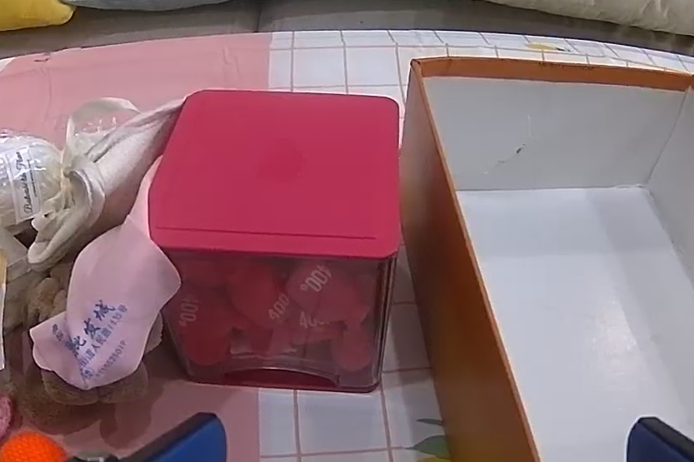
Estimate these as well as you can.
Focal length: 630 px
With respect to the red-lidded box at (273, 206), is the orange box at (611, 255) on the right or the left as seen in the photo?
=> right
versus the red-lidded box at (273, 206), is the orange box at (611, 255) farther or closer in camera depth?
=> farther
